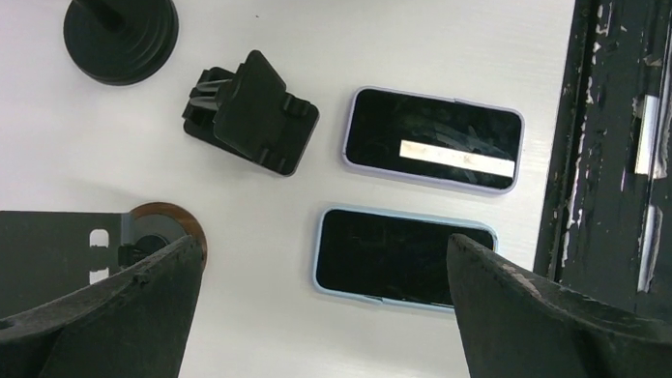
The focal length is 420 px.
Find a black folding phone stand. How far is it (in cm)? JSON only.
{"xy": [244, 115], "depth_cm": 30.7}
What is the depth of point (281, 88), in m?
0.342
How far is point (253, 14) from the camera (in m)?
0.403
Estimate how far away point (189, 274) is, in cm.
13.4
